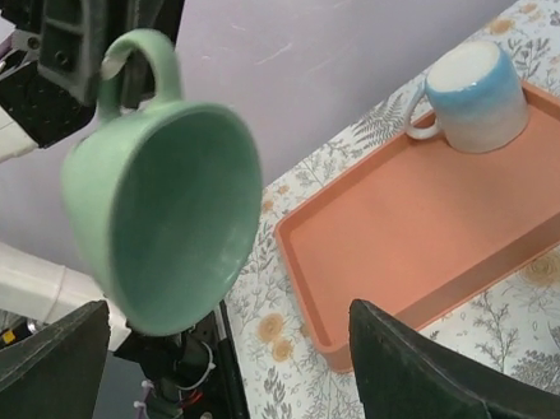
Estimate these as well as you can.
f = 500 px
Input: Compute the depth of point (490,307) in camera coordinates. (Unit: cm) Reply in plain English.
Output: It's 48.1cm away.
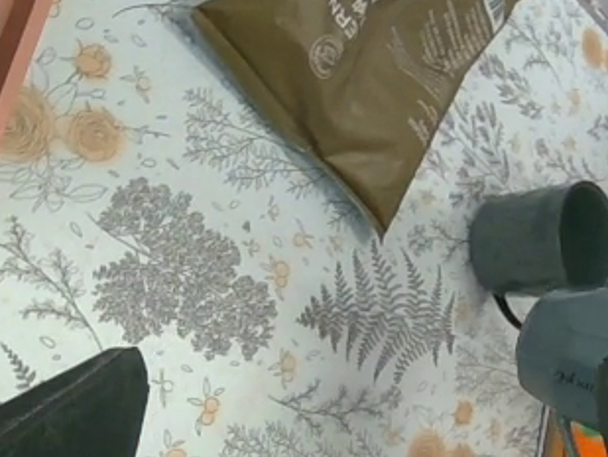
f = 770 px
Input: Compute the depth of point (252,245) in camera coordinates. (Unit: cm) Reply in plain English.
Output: It's 48.3cm away.
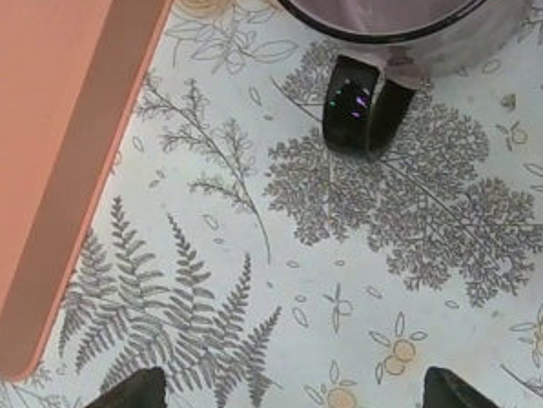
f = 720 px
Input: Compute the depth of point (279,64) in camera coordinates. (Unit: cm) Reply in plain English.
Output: It's 31.7cm away.
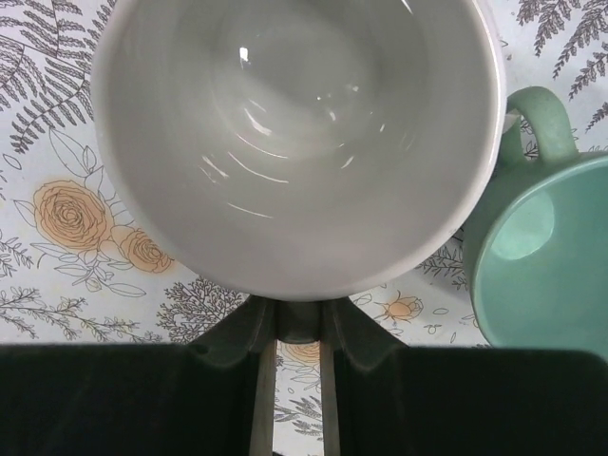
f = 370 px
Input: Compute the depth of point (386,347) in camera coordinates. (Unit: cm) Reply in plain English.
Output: It's 7.7cm away.
